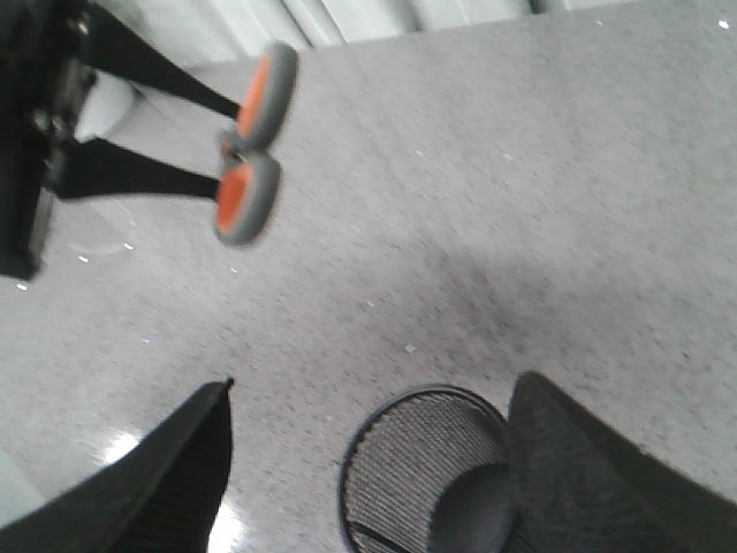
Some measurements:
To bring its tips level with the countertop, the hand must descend 22.6 cm.
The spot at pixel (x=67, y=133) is 25.6 cm above the countertop.
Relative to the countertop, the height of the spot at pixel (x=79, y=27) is 28.3 cm.
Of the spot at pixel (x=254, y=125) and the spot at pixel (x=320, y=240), the spot at pixel (x=254, y=125) is higher.
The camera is 32.3 cm above the countertop.
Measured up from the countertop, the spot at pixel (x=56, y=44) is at 28.4 cm.
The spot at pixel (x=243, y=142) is 22.1 cm above the countertop.
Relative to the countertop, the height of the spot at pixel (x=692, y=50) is 0.0 cm.
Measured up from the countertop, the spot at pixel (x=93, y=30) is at 27.8 cm.
